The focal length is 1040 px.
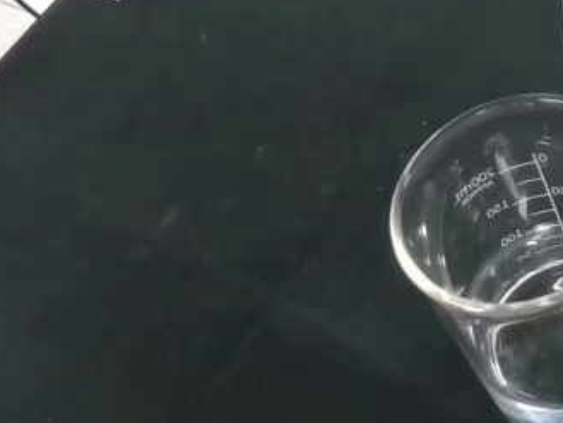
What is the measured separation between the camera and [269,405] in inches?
14.78

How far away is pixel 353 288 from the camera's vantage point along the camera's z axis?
388 millimetres

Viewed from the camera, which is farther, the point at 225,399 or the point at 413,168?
the point at 225,399

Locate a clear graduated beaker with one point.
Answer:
(548, 278)

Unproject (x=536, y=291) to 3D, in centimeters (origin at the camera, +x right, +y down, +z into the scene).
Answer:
(8.3, 2.6, 33.6)

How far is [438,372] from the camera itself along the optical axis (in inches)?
13.96

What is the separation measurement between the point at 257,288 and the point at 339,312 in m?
0.038

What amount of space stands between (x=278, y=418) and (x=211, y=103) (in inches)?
6.43

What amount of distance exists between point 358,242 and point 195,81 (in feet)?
0.439

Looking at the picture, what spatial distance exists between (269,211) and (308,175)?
0.072ft

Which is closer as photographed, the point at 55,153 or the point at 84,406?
the point at 84,406

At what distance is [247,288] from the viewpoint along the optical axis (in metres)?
0.408

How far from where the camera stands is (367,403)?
360 millimetres

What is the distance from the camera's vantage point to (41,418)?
415mm

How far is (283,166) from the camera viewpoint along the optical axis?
17.19 inches

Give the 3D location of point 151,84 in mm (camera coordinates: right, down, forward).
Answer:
(-61, -60, 499)

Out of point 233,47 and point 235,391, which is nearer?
point 235,391

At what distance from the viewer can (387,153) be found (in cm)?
41.7
